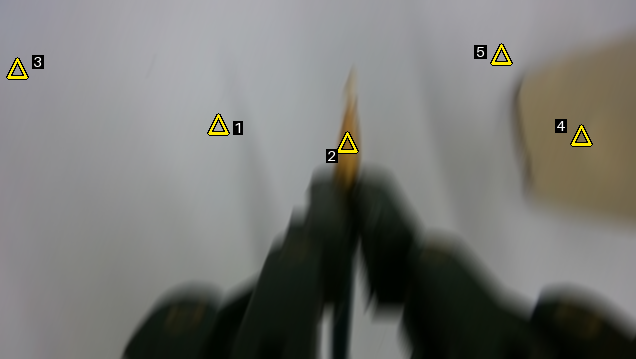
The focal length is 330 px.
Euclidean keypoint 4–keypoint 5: 7 cm
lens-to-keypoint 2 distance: 9 cm
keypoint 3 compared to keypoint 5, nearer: keypoint 3
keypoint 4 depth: 14 cm
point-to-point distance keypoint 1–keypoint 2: 9 cm
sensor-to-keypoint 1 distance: 16 cm
